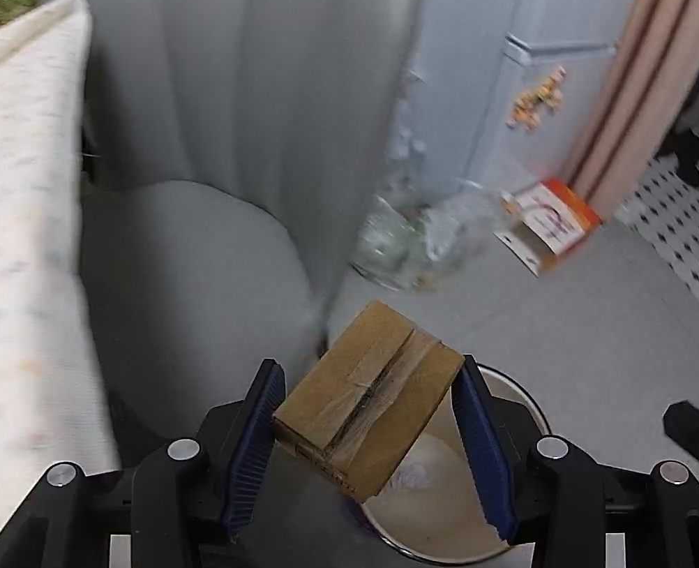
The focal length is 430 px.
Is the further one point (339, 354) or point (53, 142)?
point (53, 142)

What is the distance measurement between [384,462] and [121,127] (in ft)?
2.002

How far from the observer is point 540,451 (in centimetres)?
7.3

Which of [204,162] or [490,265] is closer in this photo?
[204,162]

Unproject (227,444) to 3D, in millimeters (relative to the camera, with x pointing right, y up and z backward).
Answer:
(-25, -33, -81)

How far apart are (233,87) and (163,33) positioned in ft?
0.426

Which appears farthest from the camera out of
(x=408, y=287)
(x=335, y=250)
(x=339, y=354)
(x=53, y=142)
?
(x=408, y=287)

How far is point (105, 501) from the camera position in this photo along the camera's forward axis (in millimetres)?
65

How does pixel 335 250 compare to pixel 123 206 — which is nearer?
pixel 335 250

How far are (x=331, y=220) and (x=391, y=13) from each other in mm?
220

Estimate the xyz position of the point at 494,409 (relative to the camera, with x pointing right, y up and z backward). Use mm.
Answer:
(33, -30, -92)

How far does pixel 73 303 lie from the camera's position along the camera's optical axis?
176 millimetres

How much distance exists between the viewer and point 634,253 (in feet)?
3.951

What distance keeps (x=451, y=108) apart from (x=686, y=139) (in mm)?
1794

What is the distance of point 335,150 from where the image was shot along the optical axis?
1.326 ft

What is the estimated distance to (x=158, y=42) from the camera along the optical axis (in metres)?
0.461

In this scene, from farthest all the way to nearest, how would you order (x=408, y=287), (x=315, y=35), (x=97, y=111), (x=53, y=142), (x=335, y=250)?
1. (x=408, y=287)
2. (x=97, y=111)
3. (x=335, y=250)
4. (x=315, y=35)
5. (x=53, y=142)

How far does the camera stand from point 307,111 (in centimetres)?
42.8

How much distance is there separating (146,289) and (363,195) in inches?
11.72

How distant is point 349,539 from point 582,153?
1.211m

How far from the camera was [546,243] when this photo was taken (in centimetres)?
104.2

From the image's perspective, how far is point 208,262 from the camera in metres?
0.530

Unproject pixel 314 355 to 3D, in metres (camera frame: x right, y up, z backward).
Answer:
(-0.042, -0.086, -0.510)
